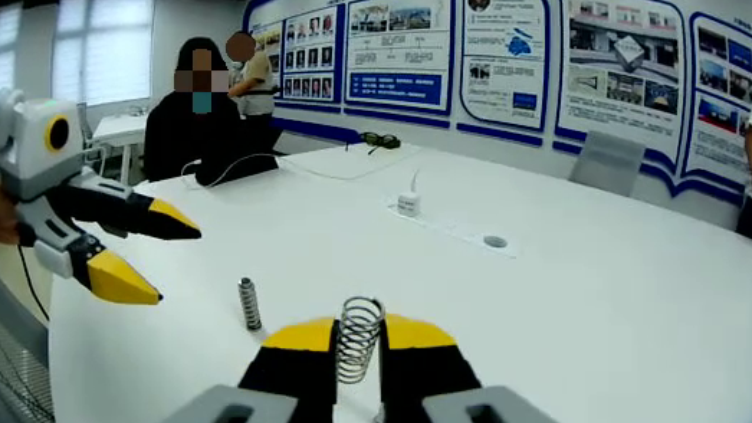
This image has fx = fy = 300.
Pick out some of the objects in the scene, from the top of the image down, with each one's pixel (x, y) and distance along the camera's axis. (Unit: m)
1. blue white wall poster: [308, 61]; 3.341 m
2. black sunglasses: [388, 141]; 1.114 m
3. black laptop: [250, 153]; 0.735 m
4. gray chair: [604, 161]; 1.235 m

